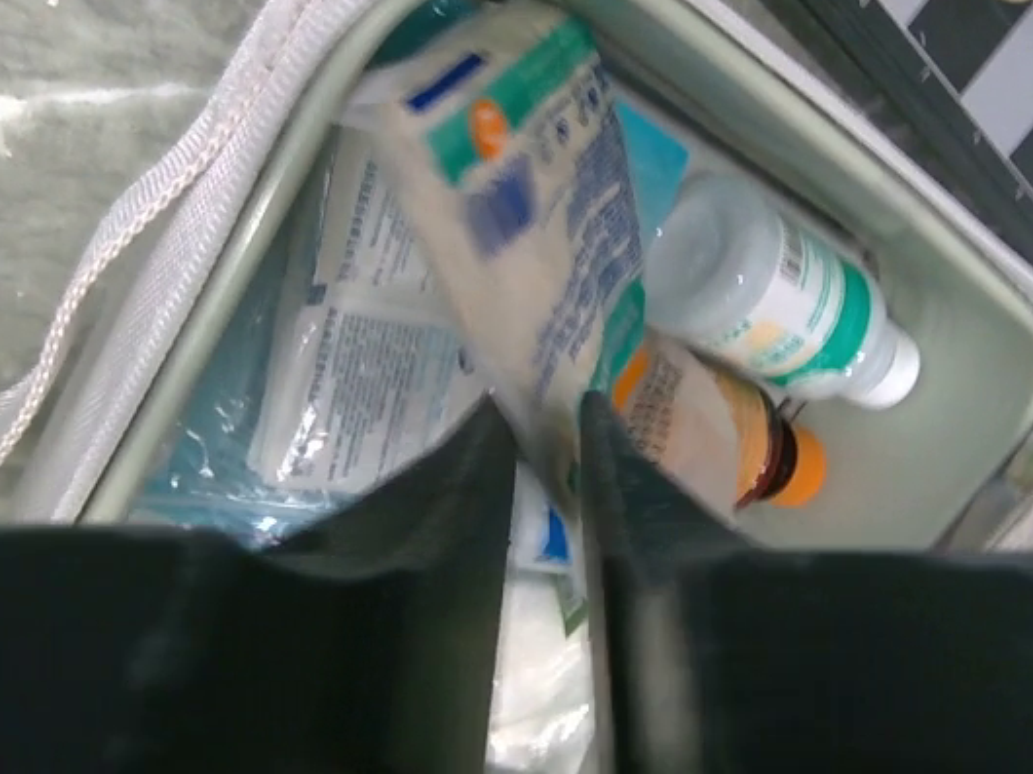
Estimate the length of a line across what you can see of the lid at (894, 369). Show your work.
Actual span ≈ 2.6 cm
Edge pixels: (870, 409), (913, 339)
Span in the image = √((913 - 870)² + (409 - 339)²) = 82 px
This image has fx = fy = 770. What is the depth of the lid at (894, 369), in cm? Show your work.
Depth = focal length · actual span / span in the image = 770 · 2.6 / 82 = 24.4 cm
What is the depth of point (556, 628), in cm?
26.1
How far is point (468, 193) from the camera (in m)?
0.119
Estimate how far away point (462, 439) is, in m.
0.120
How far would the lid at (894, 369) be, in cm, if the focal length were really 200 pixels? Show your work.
Depth = focal length · actual span / span in the image = 200 · 2.6 / 82 = 6.3 cm
